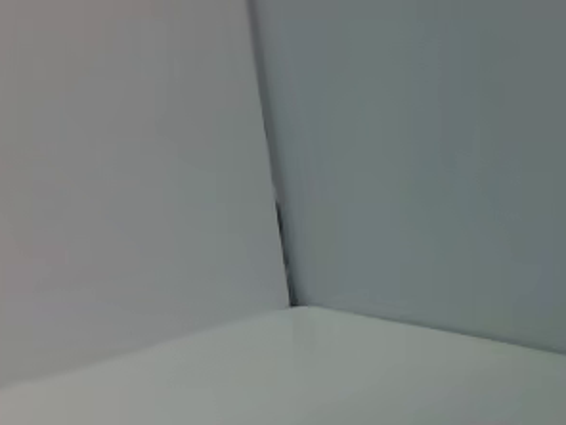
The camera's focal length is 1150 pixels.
[request] Find the distance between pixel (8, 420) and the camera.
[reply] 77.5 centimetres
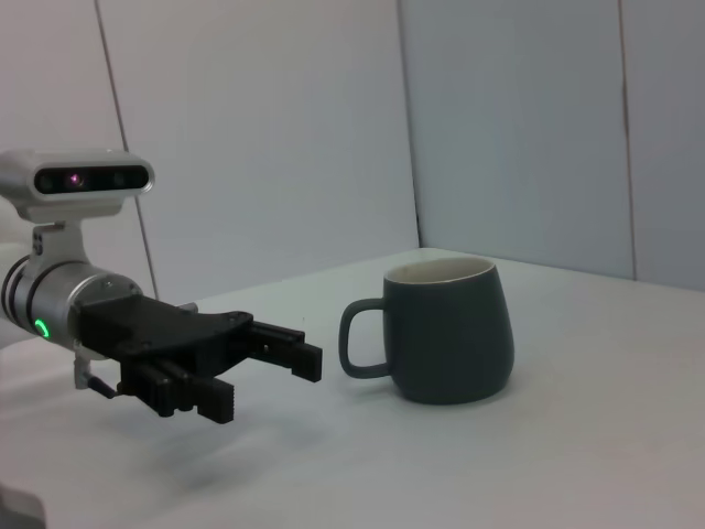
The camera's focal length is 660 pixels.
[request] Find the distance between pixel (574, 224) and the camera.
[reply] 76.6 centimetres
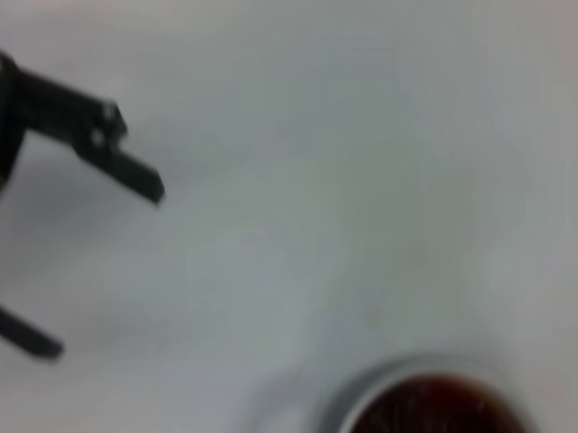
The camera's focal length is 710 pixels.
[request] Find the distance between pixel (576, 313) and the camera.
[reply] 33.3 centimetres
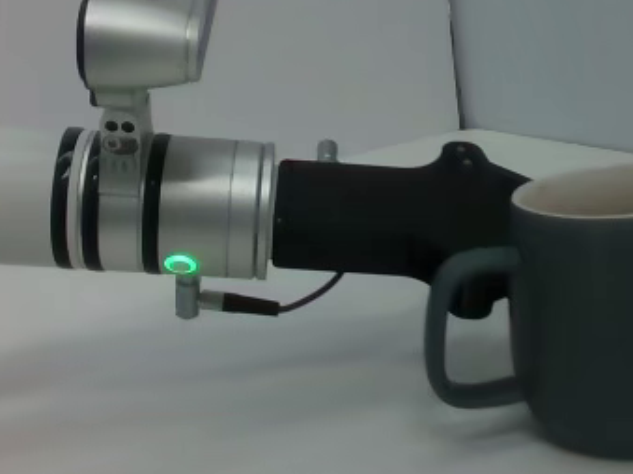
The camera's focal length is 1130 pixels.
[request] Find the distance between pixel (327, 25) and the camera.
[reply] 94.9 centimetres
